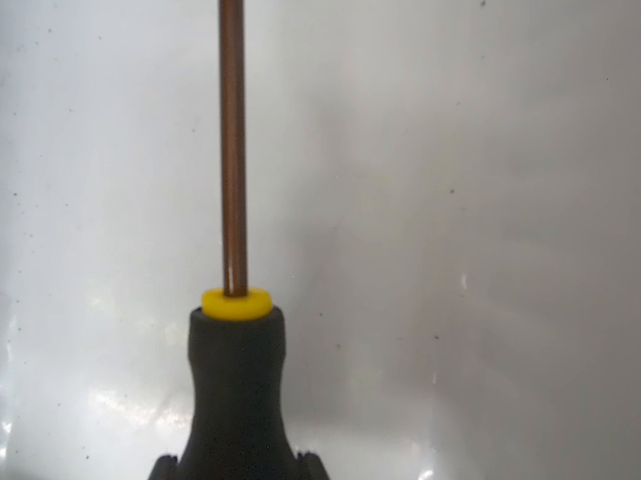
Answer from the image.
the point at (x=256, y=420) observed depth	7.6 centimeters
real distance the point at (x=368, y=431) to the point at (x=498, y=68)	10.1 centimeters
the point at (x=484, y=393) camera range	11.7 centimeters
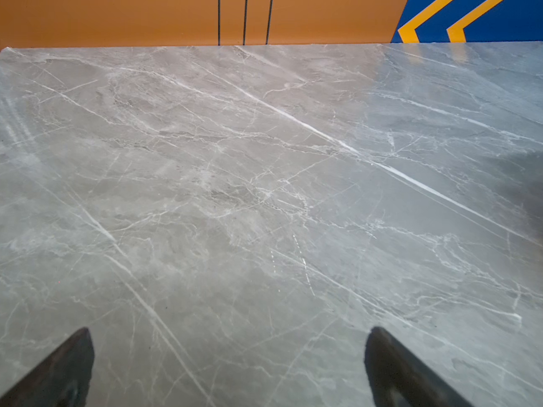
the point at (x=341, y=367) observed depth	15.9 centimeters
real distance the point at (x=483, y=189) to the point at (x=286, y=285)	19.0 centimeters
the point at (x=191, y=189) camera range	21.4 centimeters
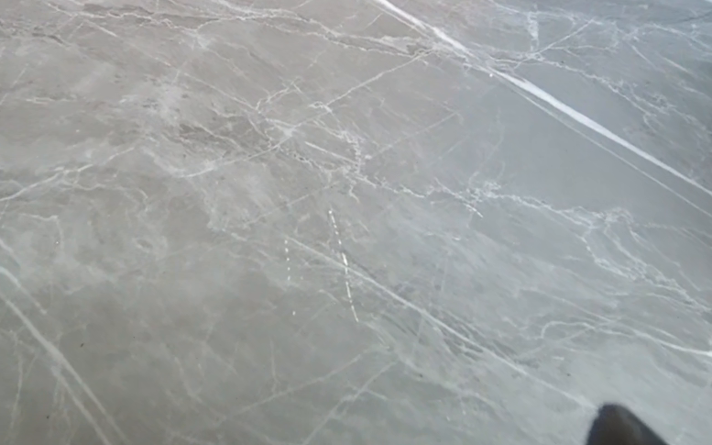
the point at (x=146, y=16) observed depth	27.2 centimeters
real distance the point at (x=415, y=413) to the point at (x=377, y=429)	1.3 centimeters
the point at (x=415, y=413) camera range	20.5 centimeters
